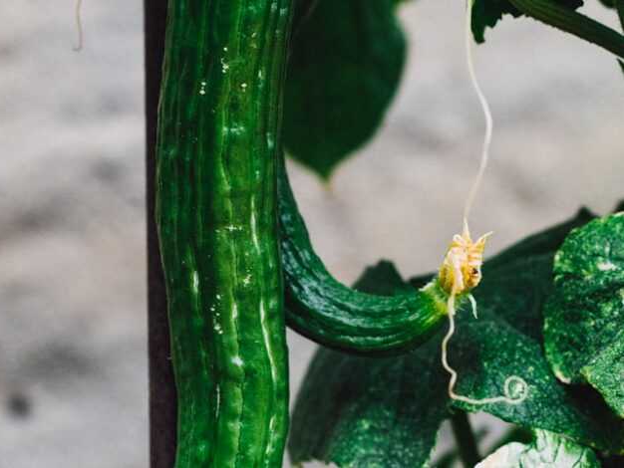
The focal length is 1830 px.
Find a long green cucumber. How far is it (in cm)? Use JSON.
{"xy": [344, 302], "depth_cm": 67.0}
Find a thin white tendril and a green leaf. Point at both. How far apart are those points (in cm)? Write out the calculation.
Thin white tendril: pixel (508, 386), depth ≈ 70.3 cm
Green leaf: pixel (544, 395), depth ≈ 70.1 cm
Gap in the image plane ≈ 1.4 cm
Depth gap = 70.3 - 70.1 = 0.2 cm
Total distance = sqrt(gap in the image plane^2 + depth gap^2) = sqrt(1.4^2 + 0.2^2) = 1.4 cm
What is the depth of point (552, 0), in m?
0.697
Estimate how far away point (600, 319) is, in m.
0.696
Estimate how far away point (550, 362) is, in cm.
70.5
